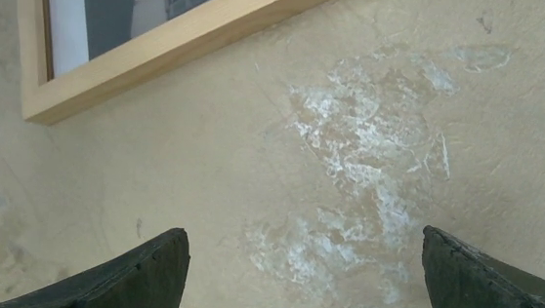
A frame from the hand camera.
1. What's the length of the vector from the surface at <18, 128> to the surface at <337, 77>?
10.8 inches
2. Which would the camera see as farther away: the surface at <110, 266> or the surface at <46, 227>?
the surface at <46, 227>
3. From where the camera is, is the surface at <458, 296> the more distant one compared to the surface at <351, 252>? (yes/no)
no
4. Compute the depth of the surface at <337, 77> in camera coordinates.
9.2 inches
